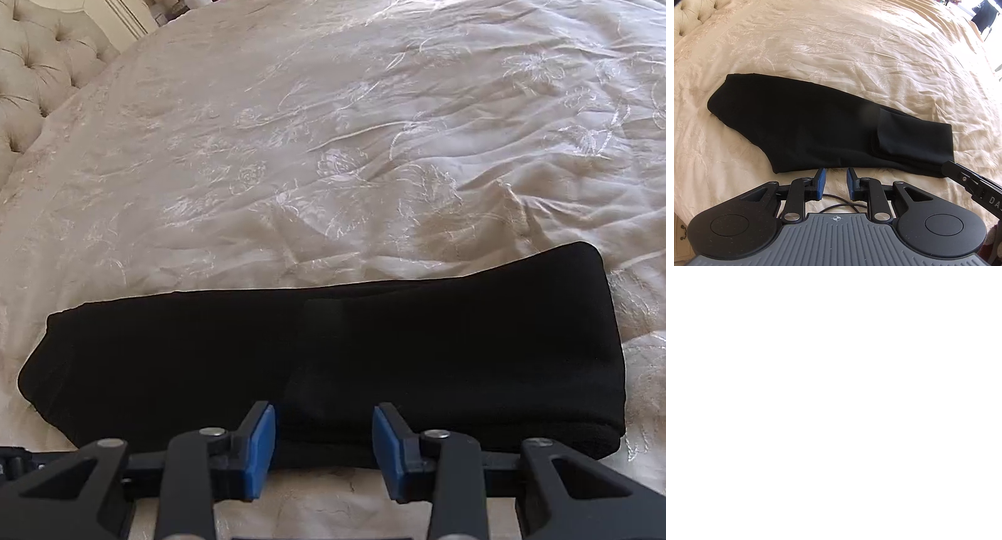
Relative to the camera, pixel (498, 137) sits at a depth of 38.4 centimetres.
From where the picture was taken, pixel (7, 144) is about 108.0 centimetres away.
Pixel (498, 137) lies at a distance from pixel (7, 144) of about 130.6 centimetres.
